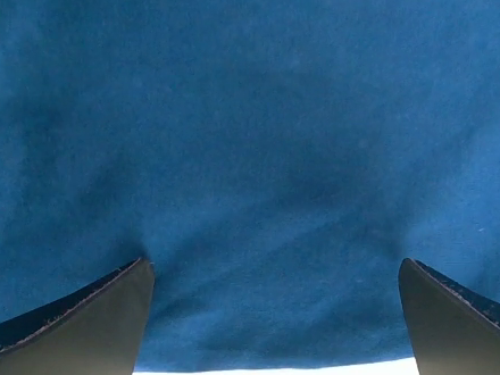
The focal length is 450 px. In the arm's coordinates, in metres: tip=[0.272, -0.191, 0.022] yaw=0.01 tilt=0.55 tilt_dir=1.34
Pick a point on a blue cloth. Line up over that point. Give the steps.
Blue cloth: pixel (274, 117)
Where the gripper would land: (270, 258)
Gap right in the picture: about 0.001 m
Gap up in the picture: about 0.048 m
Picture right, in the arm's axes = (cos(yaw), sin(yaw)) = (cos(0.01), sin(0.01)) = (1.000, 0.010)
Picture up, in the arm's axes = (-sin(yaw), cos(yaw)) = (-0.010, 1.000)
Move = gap right * picture right + gap up * picture up = 0.001 * (1.000, 0.010) + 0.048 * (-0.010, 1.000) = (0.001, 0.048) m
Goal = tip + move = (0.272, -0.191) + (0.001, 0.048) = (0.273, -0.143) m
Length of the move = sqrt(0.001^2 + 0.048^2) = 0.048 m
Lined up to begin with (within 0.02 m)? 0.048 >= 0.02, so no
